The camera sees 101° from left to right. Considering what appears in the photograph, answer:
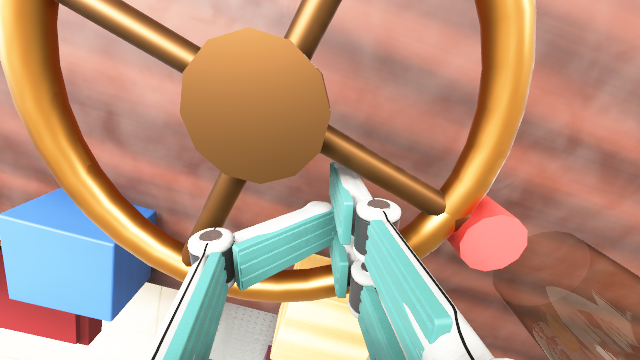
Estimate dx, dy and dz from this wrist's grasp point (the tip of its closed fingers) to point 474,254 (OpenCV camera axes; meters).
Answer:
(0.071, 0.014, -0.015)

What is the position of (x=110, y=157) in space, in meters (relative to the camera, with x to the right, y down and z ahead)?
(-0.197, -0.021, 0.252)

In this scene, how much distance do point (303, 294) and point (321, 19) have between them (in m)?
0.117

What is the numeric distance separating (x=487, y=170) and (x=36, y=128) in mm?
175

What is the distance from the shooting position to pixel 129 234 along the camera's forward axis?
120 mm

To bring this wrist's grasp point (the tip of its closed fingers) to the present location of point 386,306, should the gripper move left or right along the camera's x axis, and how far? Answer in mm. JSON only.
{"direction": "right", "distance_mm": 22}

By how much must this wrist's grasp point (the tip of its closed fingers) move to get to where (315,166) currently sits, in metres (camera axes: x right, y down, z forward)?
(0.001, -0.030, 0.122)

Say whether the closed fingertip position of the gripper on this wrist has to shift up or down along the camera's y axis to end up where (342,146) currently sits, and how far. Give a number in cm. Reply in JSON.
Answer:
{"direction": "up", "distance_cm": 3.0}

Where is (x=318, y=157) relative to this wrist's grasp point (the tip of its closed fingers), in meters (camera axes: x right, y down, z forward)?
(0.004, -0.038, 0.118)

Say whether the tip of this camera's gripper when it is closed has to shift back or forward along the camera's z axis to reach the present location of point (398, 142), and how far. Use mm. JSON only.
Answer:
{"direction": "forward", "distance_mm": 112}

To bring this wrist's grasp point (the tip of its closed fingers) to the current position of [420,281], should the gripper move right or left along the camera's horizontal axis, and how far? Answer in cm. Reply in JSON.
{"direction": "right", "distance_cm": 2.7}

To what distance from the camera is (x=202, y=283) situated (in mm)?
74

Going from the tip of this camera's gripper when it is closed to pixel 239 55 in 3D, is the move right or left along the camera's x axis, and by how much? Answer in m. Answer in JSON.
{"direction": "left", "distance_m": 0.019}

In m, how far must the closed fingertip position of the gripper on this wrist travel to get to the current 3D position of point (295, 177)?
0.129

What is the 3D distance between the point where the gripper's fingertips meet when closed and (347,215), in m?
0.037

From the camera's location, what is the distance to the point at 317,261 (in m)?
0.276

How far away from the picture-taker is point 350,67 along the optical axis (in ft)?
0.719

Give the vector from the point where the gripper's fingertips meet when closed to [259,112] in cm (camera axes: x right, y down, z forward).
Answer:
(-1.4, -3.9, -4.5)

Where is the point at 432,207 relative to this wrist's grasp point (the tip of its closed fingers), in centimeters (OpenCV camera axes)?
(5.3, -0.6, -1.6)
